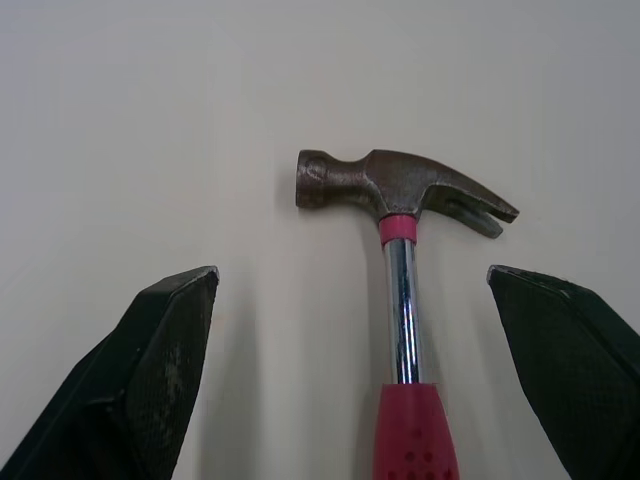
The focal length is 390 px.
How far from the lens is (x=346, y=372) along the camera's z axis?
0.399 ft

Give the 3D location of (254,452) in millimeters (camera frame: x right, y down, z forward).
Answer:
(-20, 61, 112)

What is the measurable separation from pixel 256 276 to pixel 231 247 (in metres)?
0.015

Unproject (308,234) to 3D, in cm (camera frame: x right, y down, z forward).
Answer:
(-0.5, -0.2, 14.2)

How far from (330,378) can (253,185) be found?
0.076 m

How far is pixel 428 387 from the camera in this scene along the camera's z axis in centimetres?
10.9

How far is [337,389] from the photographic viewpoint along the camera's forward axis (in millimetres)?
119

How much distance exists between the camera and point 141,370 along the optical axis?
60mm

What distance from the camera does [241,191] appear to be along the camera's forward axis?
15.0 cm

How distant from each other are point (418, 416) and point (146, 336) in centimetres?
7.5

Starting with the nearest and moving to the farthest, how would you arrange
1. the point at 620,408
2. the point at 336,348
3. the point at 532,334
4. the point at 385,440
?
the point at 620,408 < the point at 532,334 < the point at 385,440 < the point at 336,348

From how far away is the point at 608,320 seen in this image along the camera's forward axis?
0.067 m

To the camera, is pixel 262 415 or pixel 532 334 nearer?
pixel 532 334

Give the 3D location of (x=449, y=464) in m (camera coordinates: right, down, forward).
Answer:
(0.032, 0.057, 0.099)

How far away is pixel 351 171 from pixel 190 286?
0.243 ft

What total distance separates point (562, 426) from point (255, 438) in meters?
0.079

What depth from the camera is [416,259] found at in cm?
13.9

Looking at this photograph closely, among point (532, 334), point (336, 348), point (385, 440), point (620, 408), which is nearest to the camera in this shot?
point (620, 408)

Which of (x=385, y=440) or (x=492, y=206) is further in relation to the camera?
(x=492, y=206)

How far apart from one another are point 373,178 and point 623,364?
9.0cm

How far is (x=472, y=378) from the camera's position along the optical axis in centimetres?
12.1

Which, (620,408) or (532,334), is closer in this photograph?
(620,408)

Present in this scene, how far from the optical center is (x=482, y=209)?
5.31 inches
